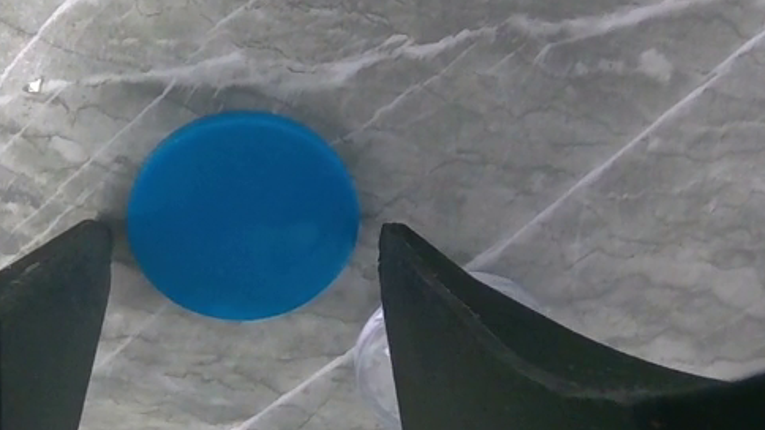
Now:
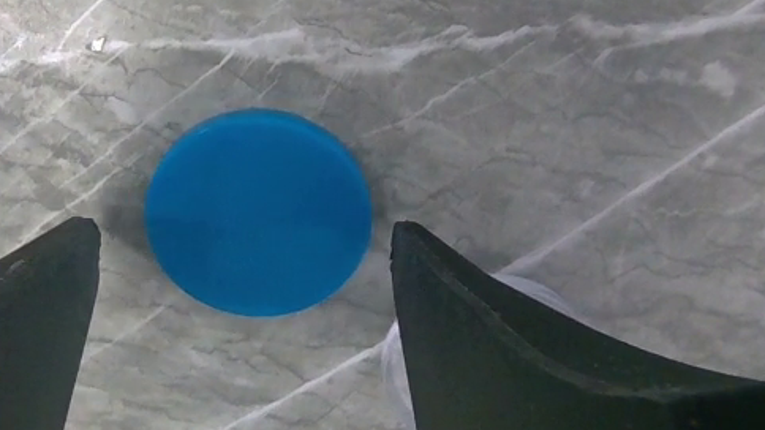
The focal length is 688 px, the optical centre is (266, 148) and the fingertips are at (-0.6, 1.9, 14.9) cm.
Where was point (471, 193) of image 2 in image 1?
[426, 197]
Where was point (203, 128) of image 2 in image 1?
[174, 140]
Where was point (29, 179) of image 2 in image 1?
out of view
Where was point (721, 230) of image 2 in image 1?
[669, 208]
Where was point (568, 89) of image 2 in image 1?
[511, 87]
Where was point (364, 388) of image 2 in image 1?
[339, 394]
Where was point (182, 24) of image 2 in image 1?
[120, 58]
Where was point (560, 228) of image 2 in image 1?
[515, 222]
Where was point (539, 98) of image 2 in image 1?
[484, 99]
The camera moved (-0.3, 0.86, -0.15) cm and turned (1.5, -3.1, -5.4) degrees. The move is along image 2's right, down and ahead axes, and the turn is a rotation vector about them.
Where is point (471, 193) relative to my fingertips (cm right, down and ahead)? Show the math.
Match in image 1: (426, 197)
Lens distortion: small
With the camera's turn undone = (426, 197) rotated by (-1.5, 3.1, 5.4) degrees = (460, 233)
Parallax in y = 233 - 193 = 40 px
Pixels from centre = 233 - 148 = 85 px
Depth = (focal length · move down - pixels from centre · move ahead) / parallax = (688 · 0.86 - 85 · (-0.15)) / 40 = (591.68 - (-12.75)) / 40 = 604.43 / 40 = 15.1 cm
Right of the camera = (x - centre x) · depth / focal length = (471 - 266) · 15.1 / 688 = 4.5 cm
Down from the camera = (y - centre y) · depth / focal length = (193 - 148) · 15.1 / 688 = 1.0 cm
From the fingertips = (right, down, depth) - fingertips = (4.5, 1.0, 15.1) - (-0.6, 1.9, 14.9) = (5.1, -0.9, 0.2) cm
Would the fingertips close on that exact spot? no
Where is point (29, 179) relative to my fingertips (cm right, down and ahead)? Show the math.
Match in image 1: out of view, so can't triangulate
Estimated depth ≈ 15.5 cm
Right of the camera = (x - centre x) · depth / focal length = (29 - 266) · 15.5 / 688 = -5.3 cm
Down from the camera = (y - centre y) · depth / focal length = (179 - 148) · 15.5 / 688 = 0.7 cm
From the fingertips = (right, down, depth) - fingertips = (-5.3, 0.7, 15.5) - (-0.6, 1.9, 14.9) = (-4.7, -1.2, 0.6) cm
Would the fingertips close on that exact spot? maybe
